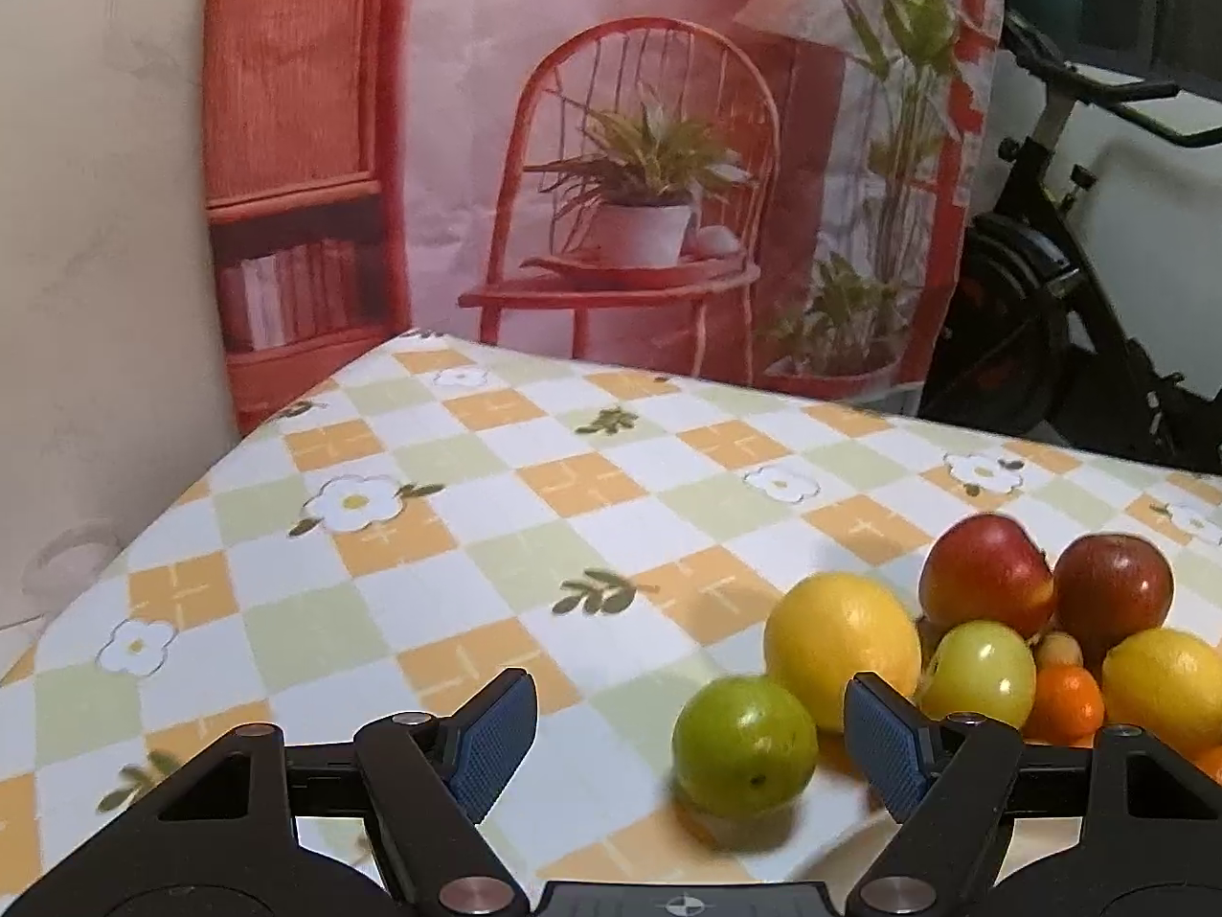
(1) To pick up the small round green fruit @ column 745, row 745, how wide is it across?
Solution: Approx. 4.5 centimeters.
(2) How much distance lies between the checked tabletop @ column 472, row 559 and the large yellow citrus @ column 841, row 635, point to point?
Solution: Approx. 17.4 centimeters.
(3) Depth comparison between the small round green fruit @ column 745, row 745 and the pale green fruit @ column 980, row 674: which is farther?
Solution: The pale green fruit.
